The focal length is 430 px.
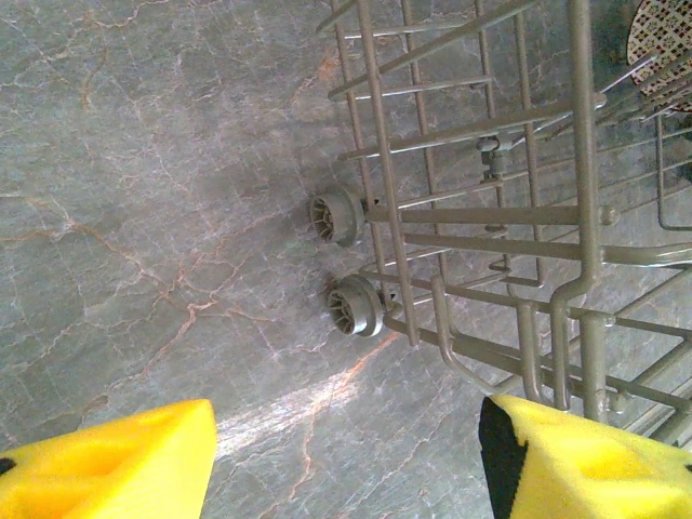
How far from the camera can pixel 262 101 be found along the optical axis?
0.734ft

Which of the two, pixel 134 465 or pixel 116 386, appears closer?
pixel 134 465

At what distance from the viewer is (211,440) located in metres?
0.09

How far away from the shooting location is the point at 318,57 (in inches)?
9.39

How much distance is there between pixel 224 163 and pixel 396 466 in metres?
0.23

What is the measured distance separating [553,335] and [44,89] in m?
0.21

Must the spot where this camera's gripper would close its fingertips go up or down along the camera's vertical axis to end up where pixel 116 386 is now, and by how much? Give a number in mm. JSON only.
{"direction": "down", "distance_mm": 24}

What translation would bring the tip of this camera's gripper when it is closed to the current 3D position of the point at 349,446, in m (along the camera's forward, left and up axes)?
(0.175, -0.005, -0.083)

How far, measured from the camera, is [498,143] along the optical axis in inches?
10.19

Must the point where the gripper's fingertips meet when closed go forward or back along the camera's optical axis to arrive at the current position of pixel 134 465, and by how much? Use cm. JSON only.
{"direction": "back", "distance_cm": 2.9}

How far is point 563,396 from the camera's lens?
0.423 feet

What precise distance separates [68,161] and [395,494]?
0.912ft

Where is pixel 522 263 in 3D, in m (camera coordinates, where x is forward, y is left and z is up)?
(0.343, -0.147, -0.002)

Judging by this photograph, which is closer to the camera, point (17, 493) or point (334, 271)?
point (17, 493)

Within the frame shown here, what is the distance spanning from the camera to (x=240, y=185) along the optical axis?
0.725 ft

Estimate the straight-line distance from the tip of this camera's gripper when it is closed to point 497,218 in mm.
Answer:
79

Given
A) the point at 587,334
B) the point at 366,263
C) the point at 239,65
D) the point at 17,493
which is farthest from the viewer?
the point at 366,263

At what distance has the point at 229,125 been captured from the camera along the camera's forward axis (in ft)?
0.71

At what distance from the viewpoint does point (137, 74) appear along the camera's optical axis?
0.634ft

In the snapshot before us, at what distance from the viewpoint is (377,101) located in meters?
0.17

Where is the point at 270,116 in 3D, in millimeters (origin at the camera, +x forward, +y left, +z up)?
(227, 37, 77)

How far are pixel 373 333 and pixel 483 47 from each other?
0.697 ft

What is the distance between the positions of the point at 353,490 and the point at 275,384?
3.77 inches

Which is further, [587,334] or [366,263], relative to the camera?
[366,263]

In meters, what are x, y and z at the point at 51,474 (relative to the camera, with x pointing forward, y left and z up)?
(0.065, 0.044, -0.033)

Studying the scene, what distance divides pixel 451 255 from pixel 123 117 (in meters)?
0.22

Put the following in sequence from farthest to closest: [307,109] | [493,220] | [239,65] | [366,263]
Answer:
[366,263]
[307,109]
[239,65]
[493,220]
